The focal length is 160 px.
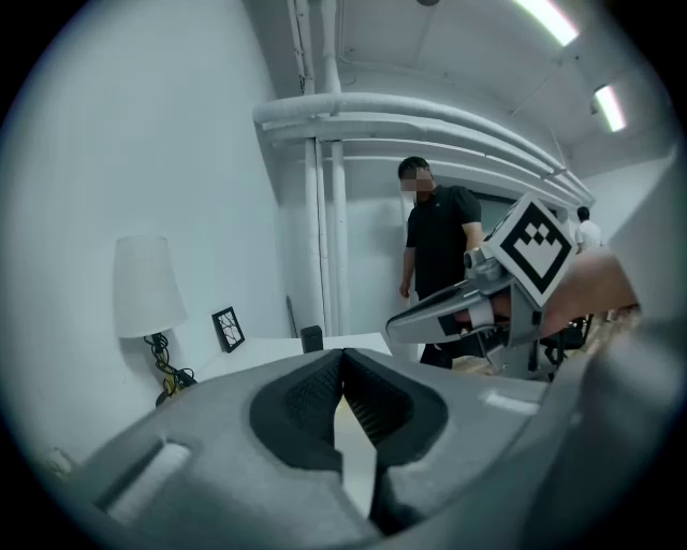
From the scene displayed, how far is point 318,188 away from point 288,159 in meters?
0.51

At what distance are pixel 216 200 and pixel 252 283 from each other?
444mm

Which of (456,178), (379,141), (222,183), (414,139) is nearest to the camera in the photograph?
(222,183)

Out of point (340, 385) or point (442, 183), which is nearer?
point (340, 385)

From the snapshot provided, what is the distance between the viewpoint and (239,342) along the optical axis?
564 millimetres

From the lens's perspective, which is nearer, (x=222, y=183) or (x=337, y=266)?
(x=222, y=183)

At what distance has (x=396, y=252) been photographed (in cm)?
130.6

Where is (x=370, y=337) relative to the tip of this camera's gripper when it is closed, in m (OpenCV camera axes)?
(0.102, 0.203, 0.487)

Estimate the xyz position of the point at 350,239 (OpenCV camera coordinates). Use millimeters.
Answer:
(64, -261, 1272)

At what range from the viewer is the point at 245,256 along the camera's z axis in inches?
29.22

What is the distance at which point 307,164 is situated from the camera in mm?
1028

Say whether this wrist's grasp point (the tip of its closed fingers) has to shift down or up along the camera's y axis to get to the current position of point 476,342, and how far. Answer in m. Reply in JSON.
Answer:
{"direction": "down", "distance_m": 0.030}

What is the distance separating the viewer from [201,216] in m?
0.45

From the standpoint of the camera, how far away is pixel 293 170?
3.959ft

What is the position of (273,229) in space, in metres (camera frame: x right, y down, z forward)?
(-0.506, -0.311, 1.115)

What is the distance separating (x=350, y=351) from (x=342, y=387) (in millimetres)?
28

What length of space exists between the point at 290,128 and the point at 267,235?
2.560ft

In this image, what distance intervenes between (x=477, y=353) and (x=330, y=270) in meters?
1.01

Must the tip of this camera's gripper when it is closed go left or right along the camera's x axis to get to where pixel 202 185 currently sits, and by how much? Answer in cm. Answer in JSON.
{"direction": "left", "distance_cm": 51.0}

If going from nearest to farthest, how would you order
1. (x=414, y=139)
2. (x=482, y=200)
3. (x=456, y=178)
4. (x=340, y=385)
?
(x=340, y=385), (x=414, y=139), (x=456, y=178), (x=482, y=200)

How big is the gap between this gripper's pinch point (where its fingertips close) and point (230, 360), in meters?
0.57

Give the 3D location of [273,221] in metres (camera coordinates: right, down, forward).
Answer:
(-0.510, -0.368, 1.115)

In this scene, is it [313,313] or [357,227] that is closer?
[313,313]

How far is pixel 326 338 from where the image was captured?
614 millimetres

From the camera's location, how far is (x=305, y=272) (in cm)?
128.0

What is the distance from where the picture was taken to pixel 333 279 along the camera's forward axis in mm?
1129

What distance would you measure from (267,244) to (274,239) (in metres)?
0.12
